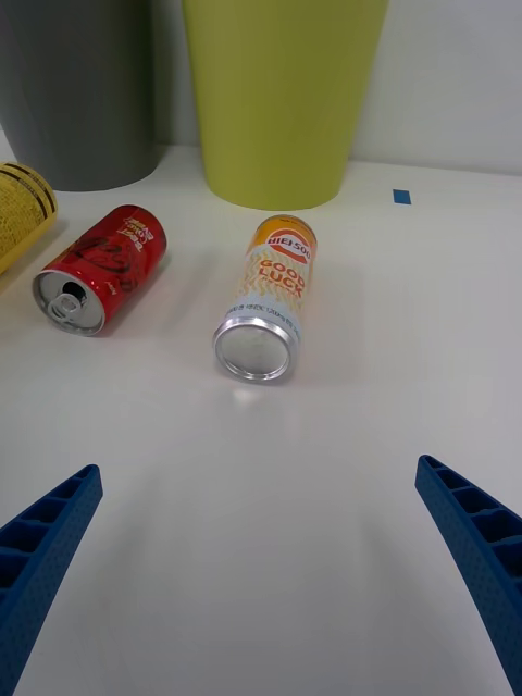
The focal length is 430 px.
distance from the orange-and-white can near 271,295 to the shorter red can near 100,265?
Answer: 117 mm
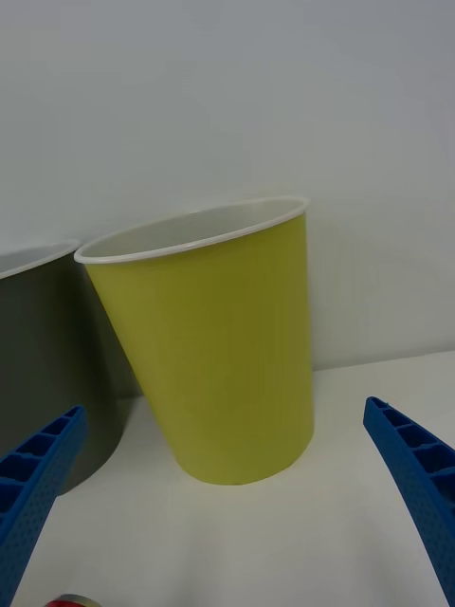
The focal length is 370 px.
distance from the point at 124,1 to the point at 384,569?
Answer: 521 mm
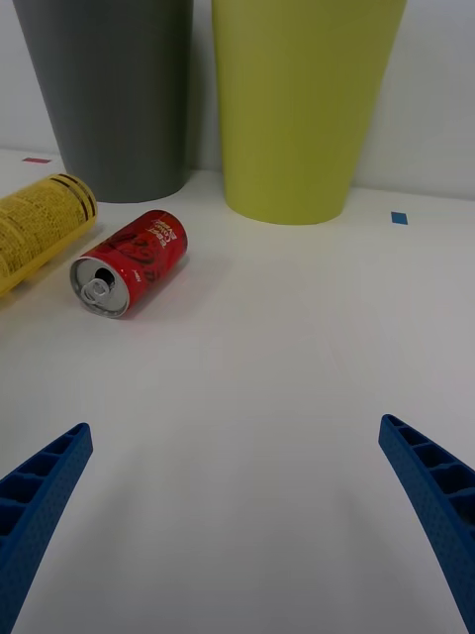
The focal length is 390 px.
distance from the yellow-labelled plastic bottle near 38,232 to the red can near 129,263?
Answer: 100 mm
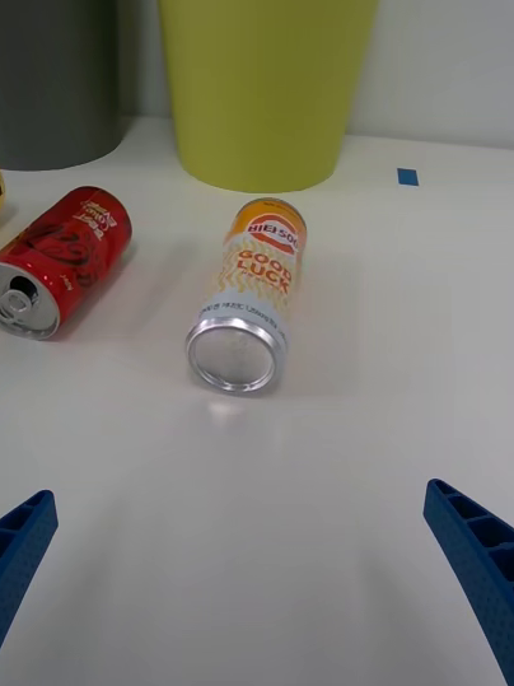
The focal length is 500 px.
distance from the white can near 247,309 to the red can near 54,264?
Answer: 116 mm
